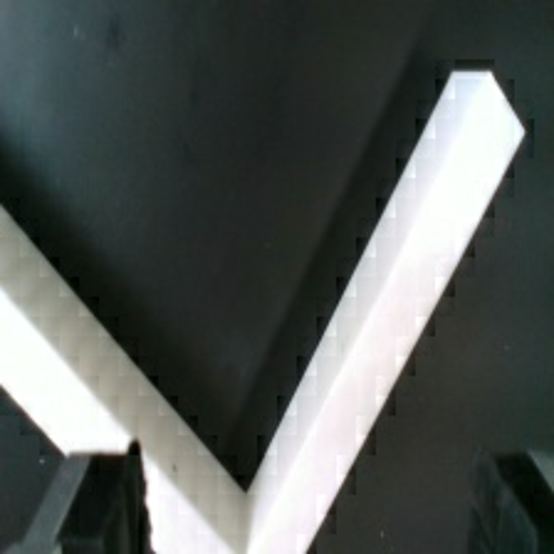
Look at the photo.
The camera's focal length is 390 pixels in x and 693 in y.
distance camera to point (508, 248) = 189 mm.
distance camera to point (258, 505) = 182 mm.
distance camera to point (429, 372) = 196 mm.
distance camera to point (258, 33) = 167 mm.
distance camera to point (352, 342) = 162 mm.
distance camera to point (406, 485) = 205 mm.
